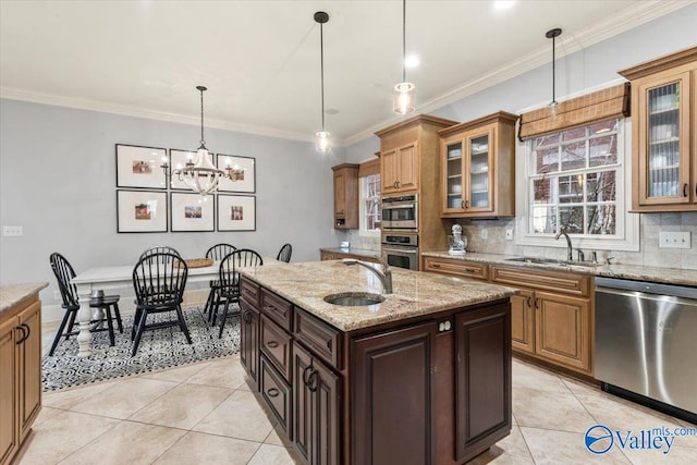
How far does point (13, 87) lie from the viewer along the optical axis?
3.94 metres

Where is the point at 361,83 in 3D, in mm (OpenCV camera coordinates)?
(146, -1744, 3914)

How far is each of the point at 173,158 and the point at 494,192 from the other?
4.38 meters

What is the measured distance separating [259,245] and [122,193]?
204cm

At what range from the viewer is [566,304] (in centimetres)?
257

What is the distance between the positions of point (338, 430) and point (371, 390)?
7.6 inches

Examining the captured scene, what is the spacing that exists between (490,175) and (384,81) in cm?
162

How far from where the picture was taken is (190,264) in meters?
3.88

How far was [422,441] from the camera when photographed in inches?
55.7

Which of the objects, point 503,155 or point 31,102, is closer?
point 503,155

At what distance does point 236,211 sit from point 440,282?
4.19 m

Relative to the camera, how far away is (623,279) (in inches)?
89.7

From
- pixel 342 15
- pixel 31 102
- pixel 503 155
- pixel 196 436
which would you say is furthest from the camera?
pixel 31 102

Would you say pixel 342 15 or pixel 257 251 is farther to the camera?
pixel 257 251

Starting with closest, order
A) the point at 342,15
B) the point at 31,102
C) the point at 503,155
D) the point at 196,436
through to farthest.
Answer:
the point at 196,436, the point at 342,15, the point at 503,155, the point at 31,102

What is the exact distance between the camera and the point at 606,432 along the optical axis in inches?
78.2

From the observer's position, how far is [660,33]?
255 cm

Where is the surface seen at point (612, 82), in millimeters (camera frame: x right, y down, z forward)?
(2195, -1249, 2783)

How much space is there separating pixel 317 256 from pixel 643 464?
4986 mm

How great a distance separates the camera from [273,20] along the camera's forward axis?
2711 mm

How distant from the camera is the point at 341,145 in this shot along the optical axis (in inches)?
253

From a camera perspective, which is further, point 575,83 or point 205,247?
point 205,247

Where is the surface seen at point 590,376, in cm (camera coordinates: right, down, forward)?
(181, 107, 250)
